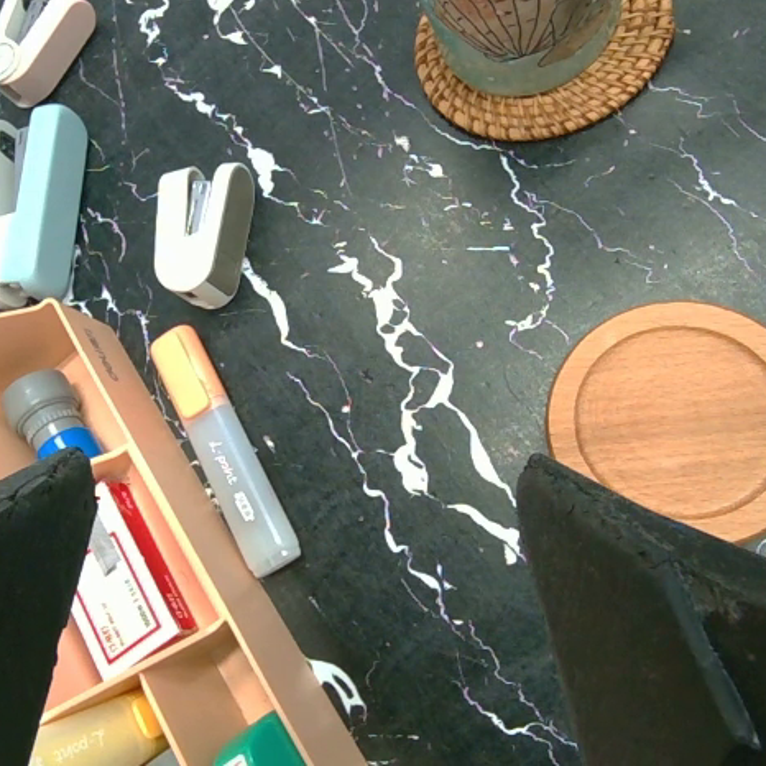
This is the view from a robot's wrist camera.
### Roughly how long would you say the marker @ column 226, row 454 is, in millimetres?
About 115 millimetres

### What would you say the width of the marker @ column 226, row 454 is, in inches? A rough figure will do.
About 1 inch

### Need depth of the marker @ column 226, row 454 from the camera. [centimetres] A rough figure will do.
About 30 centimetres

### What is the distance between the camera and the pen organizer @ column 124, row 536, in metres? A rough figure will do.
About 0.28 metres

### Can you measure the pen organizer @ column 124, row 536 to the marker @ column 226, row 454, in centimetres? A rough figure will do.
About 5 centimetres

